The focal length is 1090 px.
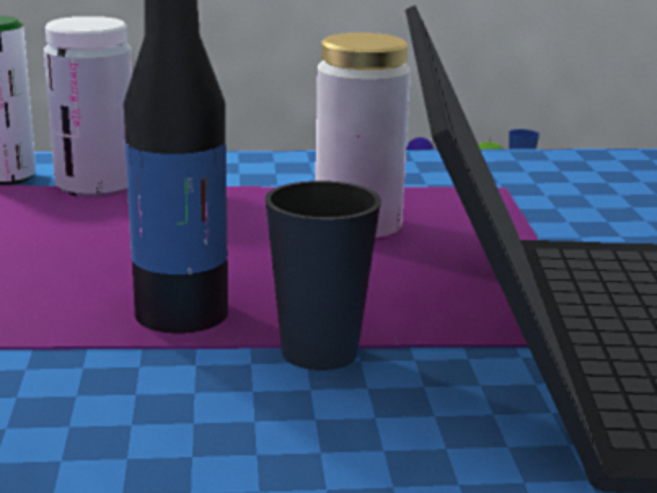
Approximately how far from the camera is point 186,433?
0.57 meters

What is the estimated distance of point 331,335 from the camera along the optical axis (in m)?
0.62

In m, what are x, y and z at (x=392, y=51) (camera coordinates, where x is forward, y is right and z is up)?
(0.768, 0.044, 0.136)

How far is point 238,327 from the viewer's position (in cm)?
68.1

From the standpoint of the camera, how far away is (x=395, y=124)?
78.8 cm

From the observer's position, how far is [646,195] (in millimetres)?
944

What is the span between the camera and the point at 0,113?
895 mm

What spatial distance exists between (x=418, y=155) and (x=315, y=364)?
44.3cm

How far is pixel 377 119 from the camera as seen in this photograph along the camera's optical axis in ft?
2.56

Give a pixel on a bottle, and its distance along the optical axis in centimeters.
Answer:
[176,154], 62.8 centimeters

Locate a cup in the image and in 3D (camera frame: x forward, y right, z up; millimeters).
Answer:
(321, 268), at (600, -4, -12)

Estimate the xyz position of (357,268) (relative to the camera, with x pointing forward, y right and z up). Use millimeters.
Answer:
(609, 16, -12)

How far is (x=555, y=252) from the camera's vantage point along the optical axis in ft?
2.54
